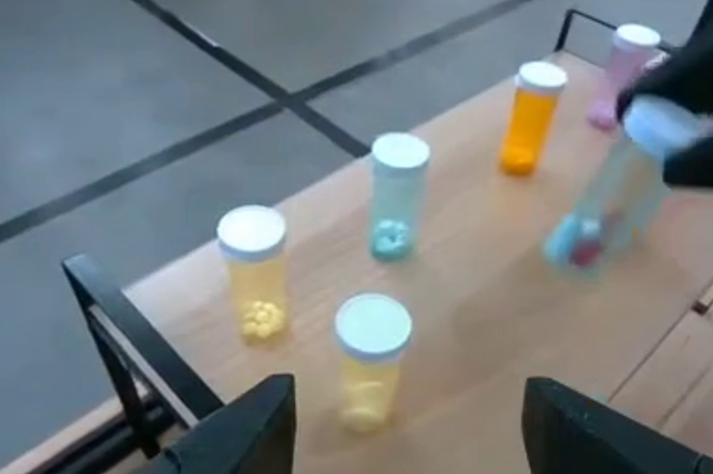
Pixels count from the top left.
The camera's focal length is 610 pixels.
<question>Which half of a mirrored copy of this photo contains the orange medicine bottle at (538, 78), left or right?
(A) left (B) right</question>
<answer>(A)</answer>
<question>After a horizontal flip of the picture, would the white cap at (371, 315) sit further to the left or right than the orange medicine bottle at (538, 78)?
(A) left (B) right</question>
<answer>(B)</answer>
<question>To focus on the orange medicine bottle at (538, 78) instead of the white cap at (371, 315), should a photographer set the lens nearer or farther?
(A) nearer (B) farther</question>
<answer>(B)</answer>
<question>If a loop walks image rows from top to bottom, which of the white cap at (371, 315) or the pink bottle at (634, 40) does it hit first?
(A) the white cap (B) the pink bottle</question>
<answer>(B)</answer>
<question>A list of the two items meant to run from left to right was accidentally written right to left. Which item heads that mistaken list, the pink bottle at (634, 40) or the white cap at (371, 315)?
(A) the pink bottle (B) the white cap</question>
<answer>(A)</answer>
